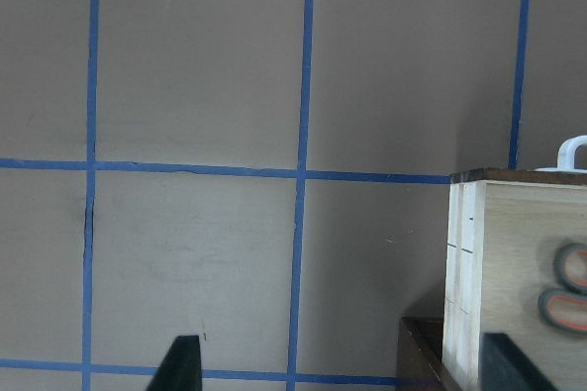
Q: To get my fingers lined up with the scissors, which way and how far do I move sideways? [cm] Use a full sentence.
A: The left/right gap between the gripper fingers and the scissors measures 23.8 centimetres to the right.
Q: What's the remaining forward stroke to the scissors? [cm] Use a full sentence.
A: In the gripper's forward direction, the gap from the tips to the scissors measures 24.0 centimetres.
